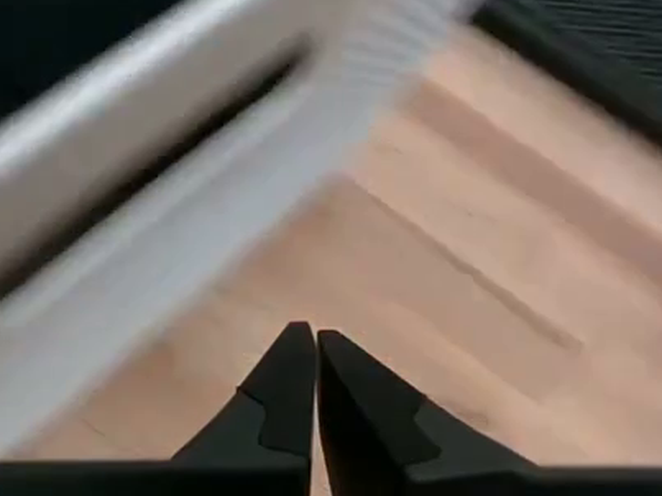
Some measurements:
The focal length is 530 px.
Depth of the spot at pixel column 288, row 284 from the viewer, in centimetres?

It's 28.1 cm away.

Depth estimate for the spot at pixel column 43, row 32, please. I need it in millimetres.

It's roughly 273 mm from the lens.

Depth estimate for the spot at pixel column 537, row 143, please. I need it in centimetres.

Somewhere near 34.2 cm.

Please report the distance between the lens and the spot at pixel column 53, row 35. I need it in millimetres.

274 mm, roughly.

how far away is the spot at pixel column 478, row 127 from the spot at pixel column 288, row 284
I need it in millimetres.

Just about 157 mm.

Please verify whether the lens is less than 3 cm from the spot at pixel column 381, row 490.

no

